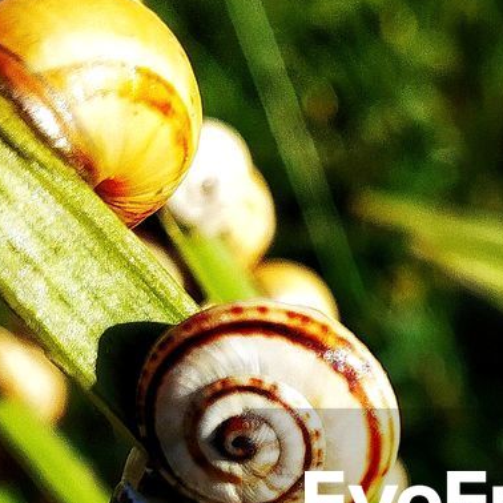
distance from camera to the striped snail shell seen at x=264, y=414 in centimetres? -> 11.6cm.
